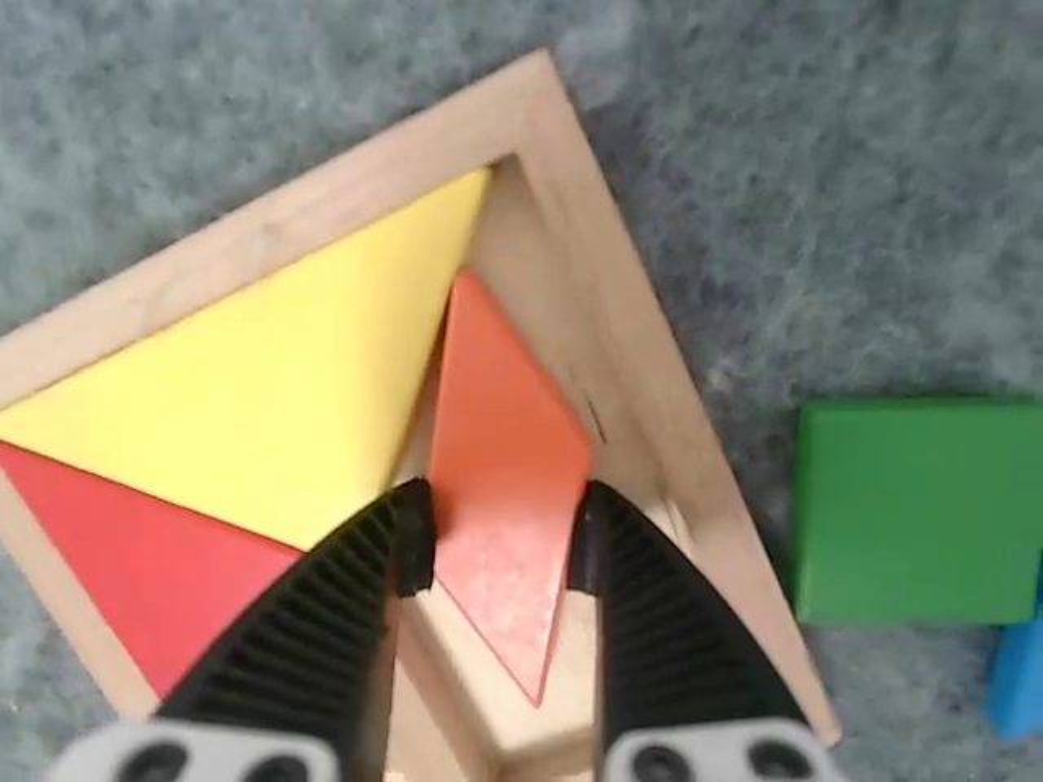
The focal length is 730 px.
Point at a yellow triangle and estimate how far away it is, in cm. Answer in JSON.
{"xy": [279, 408], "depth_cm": 11.8}
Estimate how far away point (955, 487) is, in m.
0.110
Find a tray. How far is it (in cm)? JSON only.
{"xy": [634, 373], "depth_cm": 11.1}
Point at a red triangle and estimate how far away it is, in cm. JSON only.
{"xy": [147, 562], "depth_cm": 12.8}
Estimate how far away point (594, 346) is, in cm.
11.8
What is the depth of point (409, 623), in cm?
13.5
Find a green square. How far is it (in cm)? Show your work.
Pixel: (913, 512)
Edge pixels: (916, 621), (918, 399)
Size in the image = √((918 − 916)² + (621 − 399)²) = 222 px
Physical size ≈ 3.6 cm
Depth = focal length × physical size / size in the image = 730 × 3.6 / 222 = 11.8 cm
